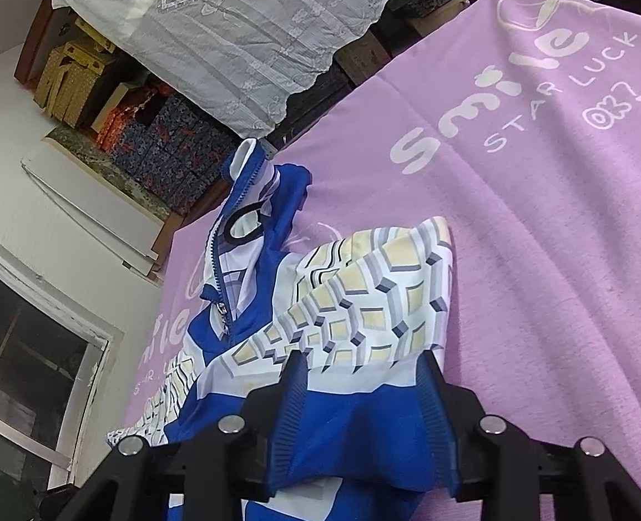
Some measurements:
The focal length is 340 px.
Question: Relative to the camera, is the zip at (217, 267) farther off than point (214, 465)?
Answer: yes

Question: For my depth test, please say which of the jacket at (353, 423) and the patterned sleeve at (381, 301) is the farther object.
Answer: patterned sleeve

Question: How much distance separates the camera from point (150, 390) (meters)?
Answer: 0.436

Question: Give the depth of point (241, 29) relative to the camera. (Unit: meters)
Answer: 0.847

Question: Depth-wise, which is further back, point (187, 287) or point (342, 207)?
Answer: point (187, 287)

